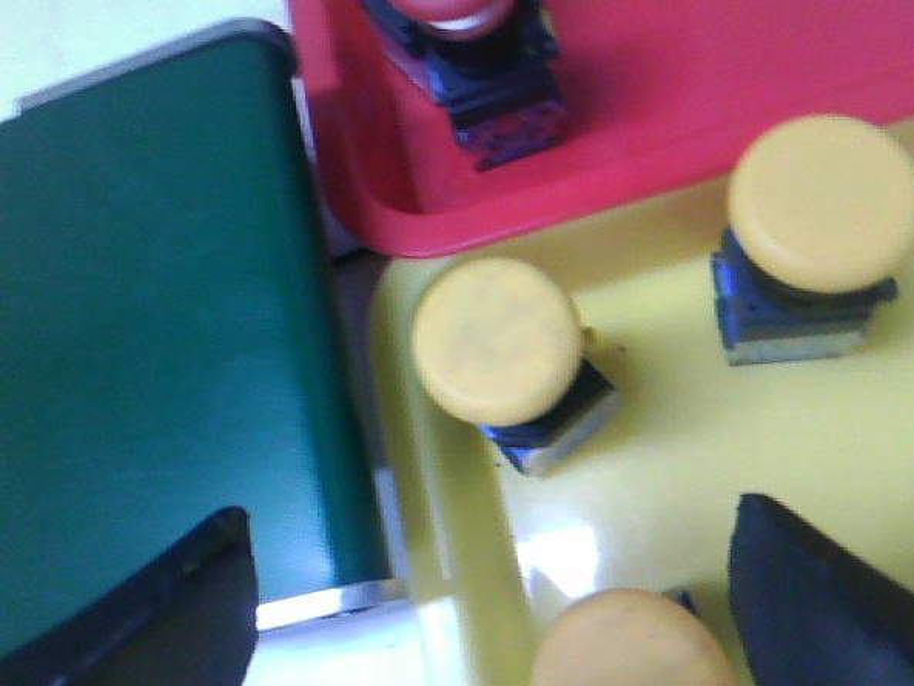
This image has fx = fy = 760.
**What distance separates the red tray at (672, 84) from the camera?
[a] 10.2 inches
[b] 6.8 inches**
[a]

**How far must the arm move sideways so the gripper is aligned with the red tray at (672, 84)?
[a] left 2.3 inches
[b] right 2.3 inches**
[b]

**You're trying to reach the yellow button at (826, 193). Move left or right?
[a] right
[b] left**
[a]

**How far should I advance the hand so its fingertips are level with the yellow tray at (868, 440)?
[a] 3.8 inches
[b] 2.0 inches
[c] 1.1 inches**
[a]

**How far in front of the end effector tip, along its axis, is the yellow button at (826, 193)?
[a] 4.3 inches
[b] 2.5 inches**
[b]

**For the next grasp on the yellow tray at (868, 440), shift left or shift right?
[a] left
[b] right**
[b]

